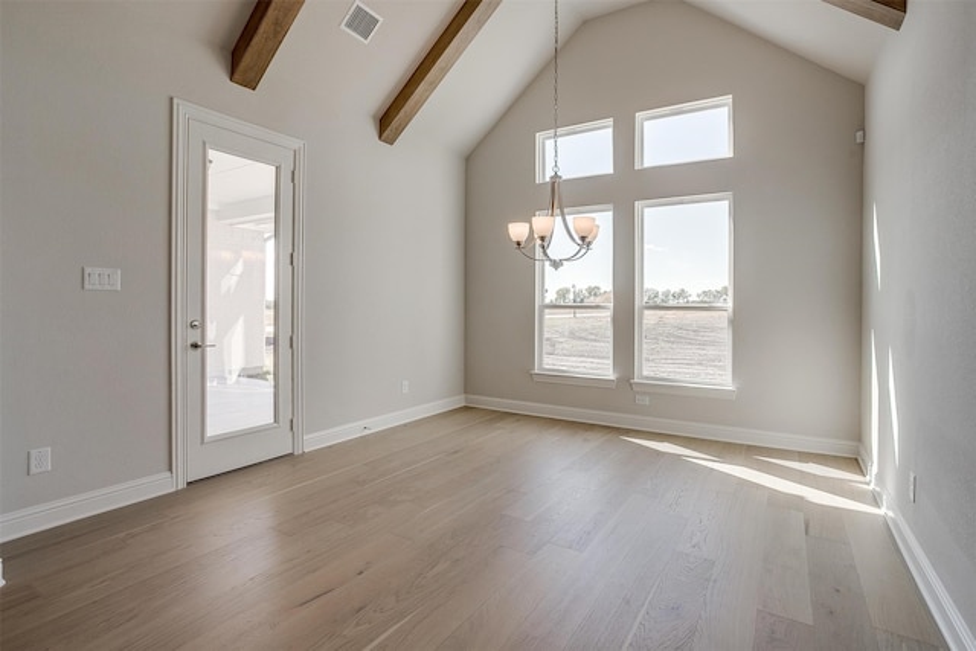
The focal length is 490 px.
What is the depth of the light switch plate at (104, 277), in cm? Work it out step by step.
Edge pixels: (82, 278), (121, 279)
Physical size ≈ 23.1 cm
Size in the image = √((121 - 82)² + (279 - 278)²) = 39 px
Distance = focal length · physical size / size in the image = 490 · 23.1 / 39 = 290.2 cm
